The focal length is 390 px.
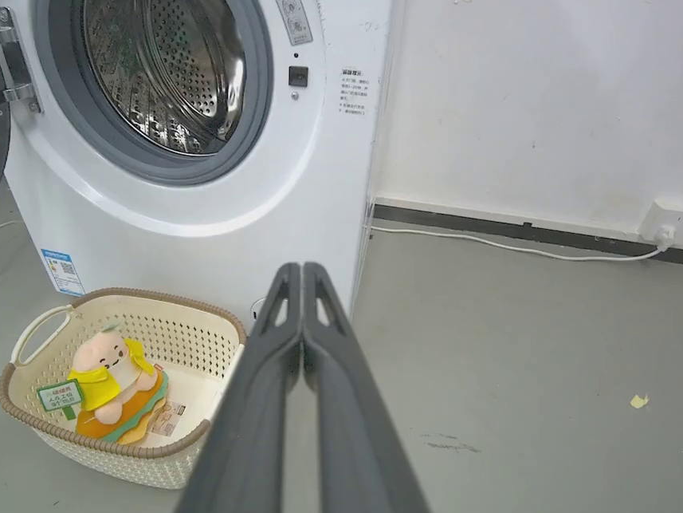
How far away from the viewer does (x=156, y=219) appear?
0.600m

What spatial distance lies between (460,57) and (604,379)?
700 mm

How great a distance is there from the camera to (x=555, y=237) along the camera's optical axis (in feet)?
3.535

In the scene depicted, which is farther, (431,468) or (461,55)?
(461,55)

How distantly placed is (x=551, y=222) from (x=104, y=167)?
1025mm

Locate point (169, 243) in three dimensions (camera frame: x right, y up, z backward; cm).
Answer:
(-28.0, 2.1, -60.7)

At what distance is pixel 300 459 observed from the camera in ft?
1.810

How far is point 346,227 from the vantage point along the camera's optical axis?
530 mm

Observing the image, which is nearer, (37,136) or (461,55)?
(37,136)

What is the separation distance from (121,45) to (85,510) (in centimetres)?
70.2

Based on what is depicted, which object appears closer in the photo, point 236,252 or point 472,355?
point 236,252

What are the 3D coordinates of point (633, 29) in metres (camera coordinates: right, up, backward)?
(0.568, 0.443, -0.799)

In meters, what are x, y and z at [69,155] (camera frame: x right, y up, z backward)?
(-0.428, 0.161, -0.564)

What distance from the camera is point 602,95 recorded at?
877mm

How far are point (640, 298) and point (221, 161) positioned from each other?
96.0 cm

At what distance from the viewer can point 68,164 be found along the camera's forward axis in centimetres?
57.2

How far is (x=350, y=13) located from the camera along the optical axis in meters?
0.386

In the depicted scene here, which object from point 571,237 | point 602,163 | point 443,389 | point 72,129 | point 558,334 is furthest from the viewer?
point 571,237

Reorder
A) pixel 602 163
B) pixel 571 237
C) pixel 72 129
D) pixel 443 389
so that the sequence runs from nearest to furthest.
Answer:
pixel 72 129 → pixel 443 389 → pixel 602 163 → pixel 571 237

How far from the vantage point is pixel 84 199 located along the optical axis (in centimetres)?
58.6

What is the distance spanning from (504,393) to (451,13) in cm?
75.5

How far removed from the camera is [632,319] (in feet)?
2.909

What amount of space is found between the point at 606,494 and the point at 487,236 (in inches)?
25.46
